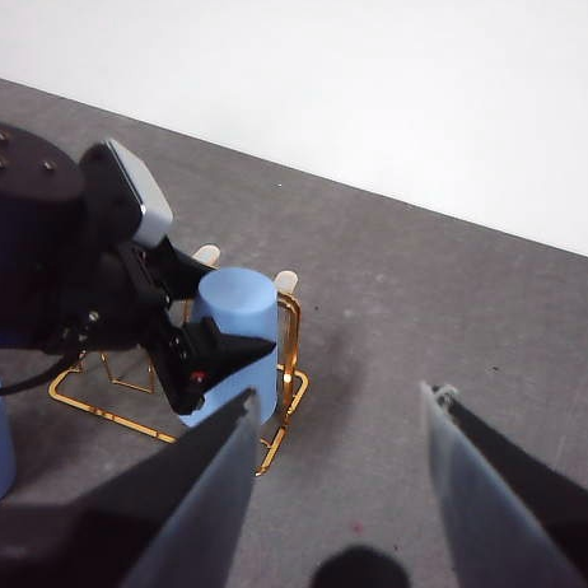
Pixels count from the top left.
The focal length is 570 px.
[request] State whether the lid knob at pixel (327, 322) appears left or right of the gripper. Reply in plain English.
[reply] I can't find the lid knob in this picture.
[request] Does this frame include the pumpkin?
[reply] No
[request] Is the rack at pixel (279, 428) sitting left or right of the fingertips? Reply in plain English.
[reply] Measured against the claw, the rack at pixel (279, 428) lies left.
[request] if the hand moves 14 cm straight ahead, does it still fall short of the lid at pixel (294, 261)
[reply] No lid in view, so I can't say.
